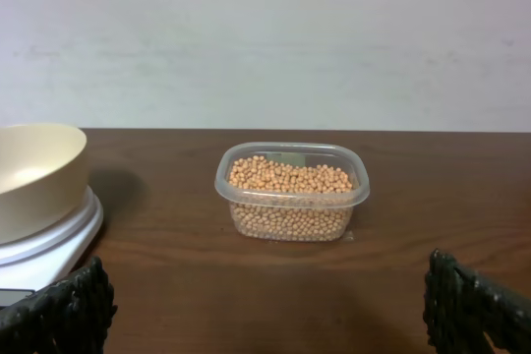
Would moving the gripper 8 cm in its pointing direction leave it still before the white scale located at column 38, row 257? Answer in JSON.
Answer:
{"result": true}
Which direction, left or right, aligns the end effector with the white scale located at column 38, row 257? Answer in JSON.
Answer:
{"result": "left"}
